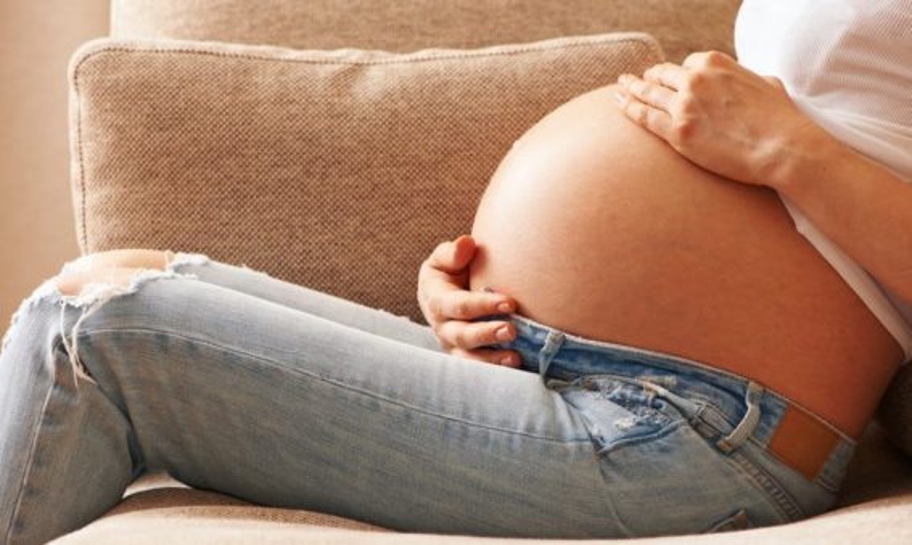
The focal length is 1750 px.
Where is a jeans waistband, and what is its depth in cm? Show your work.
Pixel: (695, 397)
Edges: (486, 317), (850, 455)
Size in the image = sqrt((850 - 486)^2 + (455 - 317)^2) = 389 px
Real size ≈ 29.0 cm
Depth = focal length * real size / size in the image = 1750 * 29.0 / 389 = 130.5 cm
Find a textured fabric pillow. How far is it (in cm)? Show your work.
Pixel: (312, 150)
Edges: (76, 174), (660, 58)
Size in the image = sqrt((660 - 76)^2 + (174 - 58)^2) = 595 px
Real size ≈ 55.3 cm
Depth = focal length * real size / size in the image = 1750 * 55.3 / 595 = 162.6 cm
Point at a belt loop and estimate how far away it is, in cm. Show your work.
Pixel: (745, 422)
Edges: (727, 452), (761, 386)
Size in the image = sqrt((761 - 727)^2 + (452 - 386)^2) = 74 px
Real size ≈ 5.4 cm
Depth = focal length * real size / size in the image = 1750 * 5.4 / 74 = 127.7 cm
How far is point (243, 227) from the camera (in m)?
1.61
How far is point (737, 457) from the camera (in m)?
1.28
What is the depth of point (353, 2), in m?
1.80
